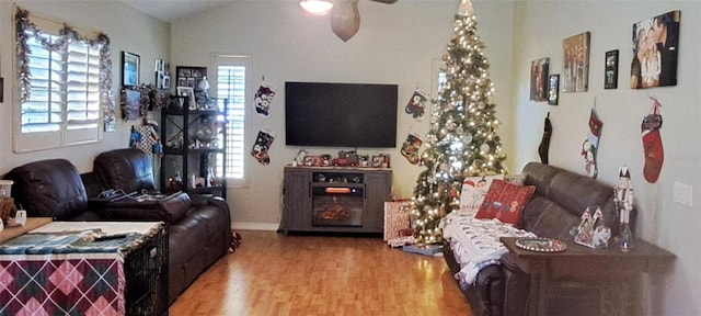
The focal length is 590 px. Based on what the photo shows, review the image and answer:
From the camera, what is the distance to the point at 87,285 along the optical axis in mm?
2947

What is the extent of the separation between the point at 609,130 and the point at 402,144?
10.4 ft

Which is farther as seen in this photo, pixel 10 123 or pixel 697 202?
pixel 10 123

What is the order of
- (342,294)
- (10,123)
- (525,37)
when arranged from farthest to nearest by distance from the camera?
1. (525,37)
2. (342,294)
3. (10,123)

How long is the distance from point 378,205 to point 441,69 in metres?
1.80

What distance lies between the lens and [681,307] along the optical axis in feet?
11.0

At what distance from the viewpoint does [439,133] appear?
20.6ft

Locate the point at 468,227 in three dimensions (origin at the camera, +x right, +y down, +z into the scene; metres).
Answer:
(0.97, 0.57, 4.86)

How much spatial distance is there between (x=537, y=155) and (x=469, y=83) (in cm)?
102

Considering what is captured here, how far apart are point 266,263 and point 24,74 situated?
8.92 feet

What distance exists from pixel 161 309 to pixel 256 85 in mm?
4146

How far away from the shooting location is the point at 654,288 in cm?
359

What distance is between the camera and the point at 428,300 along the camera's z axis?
187 inches

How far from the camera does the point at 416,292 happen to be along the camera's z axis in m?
4.95

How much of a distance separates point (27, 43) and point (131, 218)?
152cm

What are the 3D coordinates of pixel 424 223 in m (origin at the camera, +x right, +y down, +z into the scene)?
(0.80, 0.70, 6.36)

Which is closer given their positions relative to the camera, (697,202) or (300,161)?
(697,202)

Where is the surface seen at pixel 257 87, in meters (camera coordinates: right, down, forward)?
(-1.14, -0.87, 7.29)

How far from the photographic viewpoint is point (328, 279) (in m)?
5.28

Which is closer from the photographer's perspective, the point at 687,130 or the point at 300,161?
the point at 687,130

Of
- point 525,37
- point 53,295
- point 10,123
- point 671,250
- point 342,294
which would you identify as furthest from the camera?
point 525,37

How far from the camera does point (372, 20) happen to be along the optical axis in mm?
7180

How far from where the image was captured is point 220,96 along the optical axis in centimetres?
732
